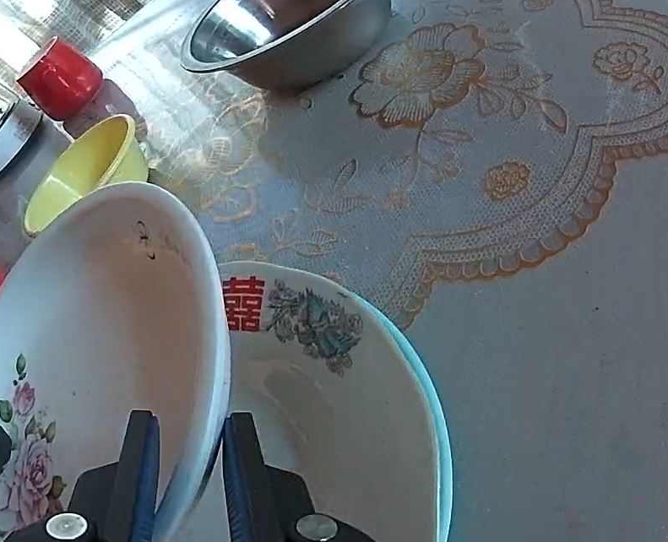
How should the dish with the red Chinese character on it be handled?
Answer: Grip it gently by the rim and set it down softly, because it looks like it could chip or break.
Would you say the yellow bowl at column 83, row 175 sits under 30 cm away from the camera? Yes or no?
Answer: no
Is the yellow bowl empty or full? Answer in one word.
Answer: Empty
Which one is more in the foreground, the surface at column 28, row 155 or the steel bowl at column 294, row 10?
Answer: That would be the steel bowl at column 294, row 10.
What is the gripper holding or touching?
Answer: The gripper is holding the rim of a white bowl with a pink flower design.
